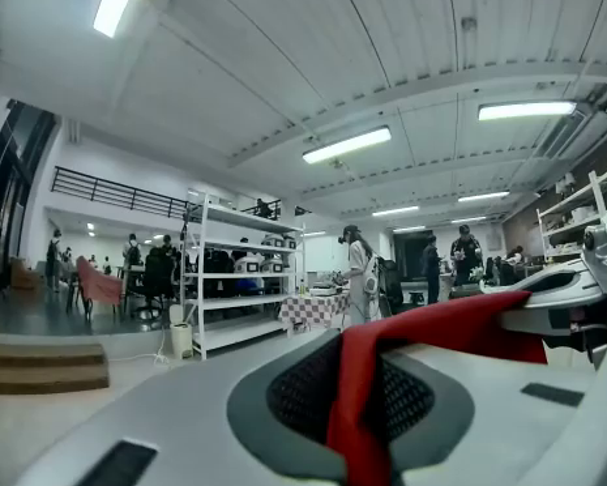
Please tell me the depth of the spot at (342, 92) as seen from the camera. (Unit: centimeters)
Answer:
182
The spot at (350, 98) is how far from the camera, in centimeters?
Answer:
190
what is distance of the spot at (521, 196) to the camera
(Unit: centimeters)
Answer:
315
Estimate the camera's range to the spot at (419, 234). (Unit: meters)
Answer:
4.95
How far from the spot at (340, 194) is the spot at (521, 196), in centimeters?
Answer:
490
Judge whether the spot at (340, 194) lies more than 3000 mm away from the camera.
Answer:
Yes.
